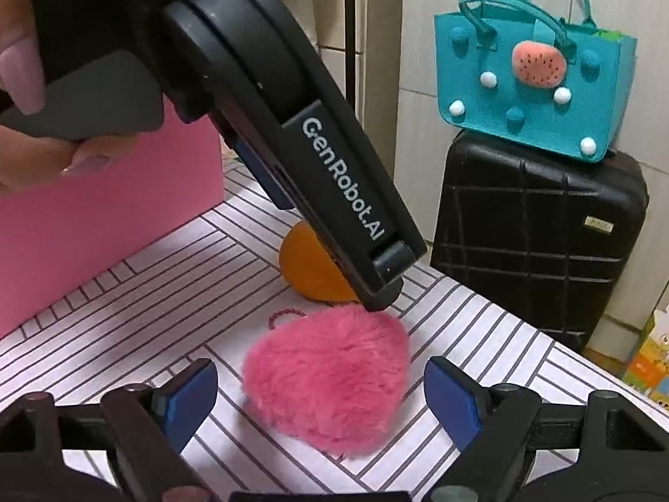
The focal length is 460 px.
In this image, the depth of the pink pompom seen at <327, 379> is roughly 0.155 m.
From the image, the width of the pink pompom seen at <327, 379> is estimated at 0.058 m.
